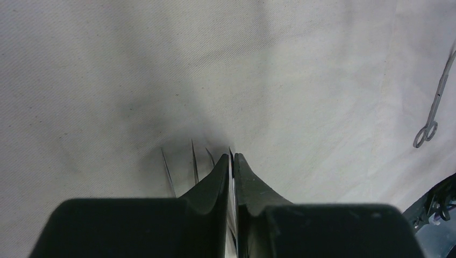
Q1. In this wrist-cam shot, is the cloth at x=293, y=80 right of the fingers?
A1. yes

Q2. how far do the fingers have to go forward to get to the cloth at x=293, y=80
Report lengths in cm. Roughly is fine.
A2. Approx. 5 cm.

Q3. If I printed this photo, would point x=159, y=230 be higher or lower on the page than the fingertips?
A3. Lower.

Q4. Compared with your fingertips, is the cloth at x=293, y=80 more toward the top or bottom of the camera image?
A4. Top.

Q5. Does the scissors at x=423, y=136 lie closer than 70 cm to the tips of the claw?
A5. yes

